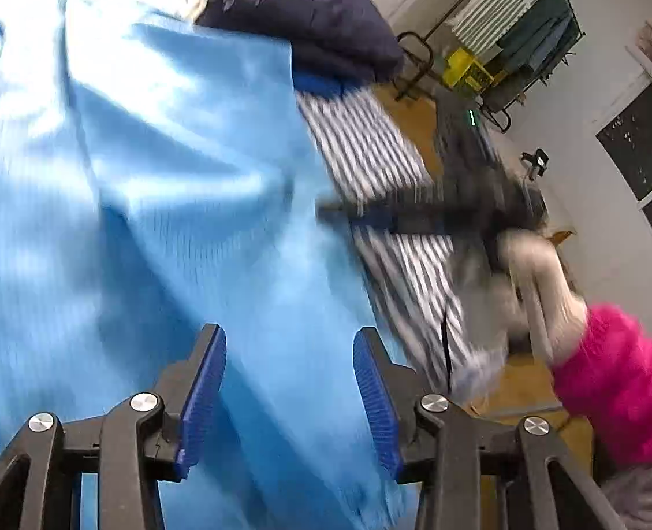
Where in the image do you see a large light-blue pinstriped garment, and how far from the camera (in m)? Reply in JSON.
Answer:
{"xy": [67, 180], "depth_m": 0.184}

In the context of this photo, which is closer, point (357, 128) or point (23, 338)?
point (23, 338)

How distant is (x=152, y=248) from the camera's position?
0.190 m

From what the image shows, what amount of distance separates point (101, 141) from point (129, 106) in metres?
0.037

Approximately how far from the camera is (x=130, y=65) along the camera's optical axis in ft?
0.827

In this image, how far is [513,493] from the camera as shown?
0.061 metres

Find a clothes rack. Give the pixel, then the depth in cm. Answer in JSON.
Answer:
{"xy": [518, 23], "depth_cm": 174.6}

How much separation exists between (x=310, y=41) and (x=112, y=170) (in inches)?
10.76

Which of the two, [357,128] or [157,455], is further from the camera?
[357,128]

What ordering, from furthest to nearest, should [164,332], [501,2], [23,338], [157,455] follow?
1. [501,2]
2. [164,332]
3. [23,338]
4. [157,455]

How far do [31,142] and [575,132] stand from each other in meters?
3.429

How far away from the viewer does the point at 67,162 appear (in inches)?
7.46

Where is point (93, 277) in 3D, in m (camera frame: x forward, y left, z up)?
(0.176, 0.134, -0.009)

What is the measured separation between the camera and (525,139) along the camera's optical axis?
8.994 ft

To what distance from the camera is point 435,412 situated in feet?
0.261

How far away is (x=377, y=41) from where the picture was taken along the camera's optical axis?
38.8 centimetres

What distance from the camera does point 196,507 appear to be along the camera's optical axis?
148 millimetres

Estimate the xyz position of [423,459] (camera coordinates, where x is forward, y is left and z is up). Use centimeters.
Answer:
(6.9, -2.3, -4.3)

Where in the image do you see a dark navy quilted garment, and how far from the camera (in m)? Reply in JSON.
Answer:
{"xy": [299, 0], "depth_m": 0.318}

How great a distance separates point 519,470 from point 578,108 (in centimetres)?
343.7

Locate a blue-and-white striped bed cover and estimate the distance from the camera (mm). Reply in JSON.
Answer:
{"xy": [368, 150], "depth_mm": 471}
